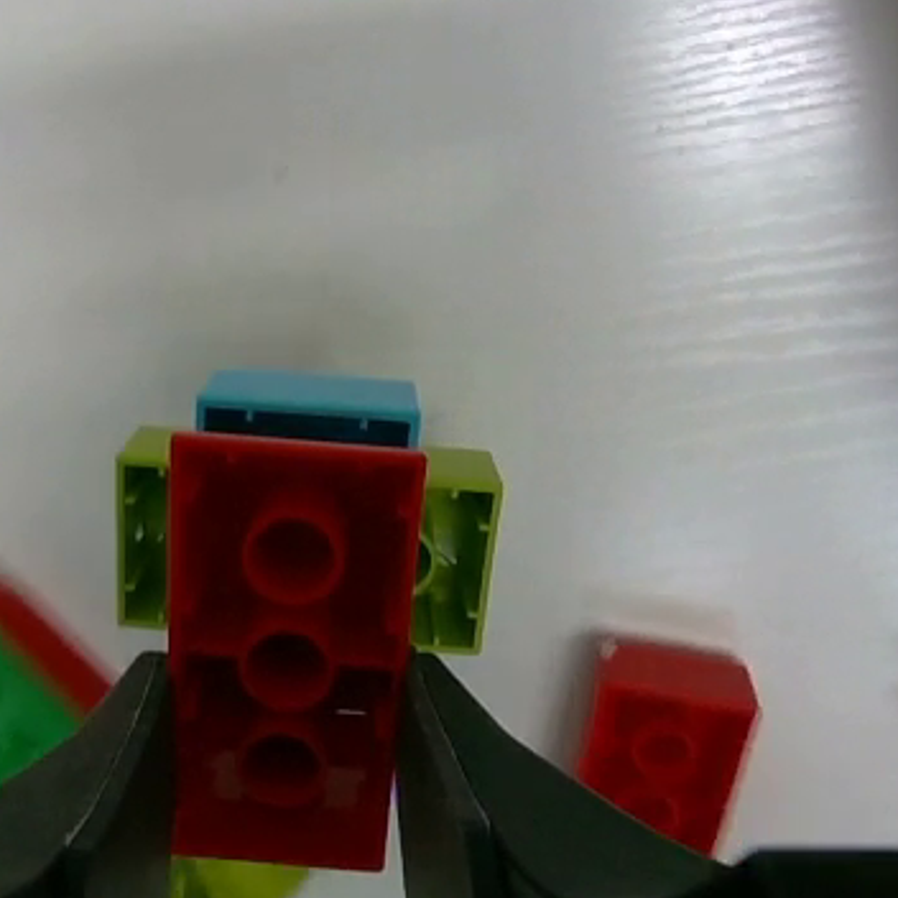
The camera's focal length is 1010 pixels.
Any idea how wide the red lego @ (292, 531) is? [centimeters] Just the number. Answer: 3.0
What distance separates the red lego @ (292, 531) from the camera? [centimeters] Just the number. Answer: 12.6
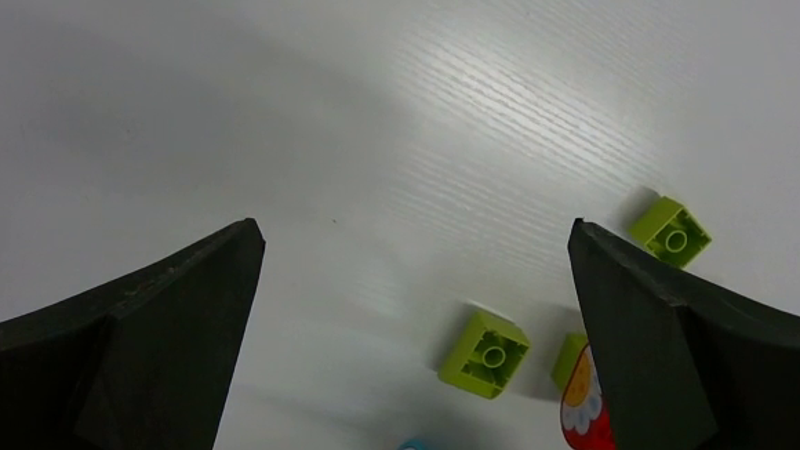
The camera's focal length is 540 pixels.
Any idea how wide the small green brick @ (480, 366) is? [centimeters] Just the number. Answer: 3.5
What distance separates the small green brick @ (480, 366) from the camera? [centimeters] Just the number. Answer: 30.5
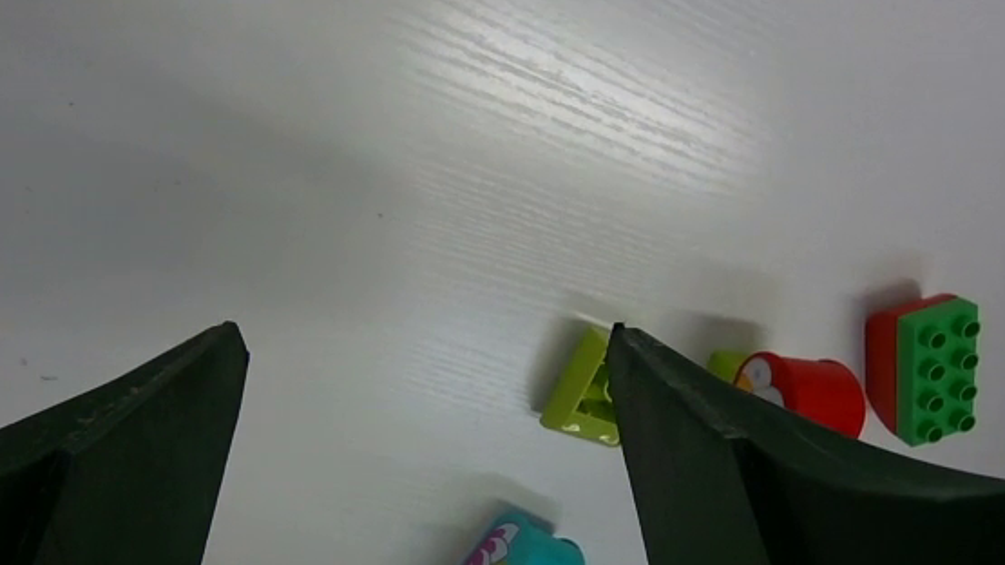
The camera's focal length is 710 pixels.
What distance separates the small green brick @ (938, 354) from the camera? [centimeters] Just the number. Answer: 29.8
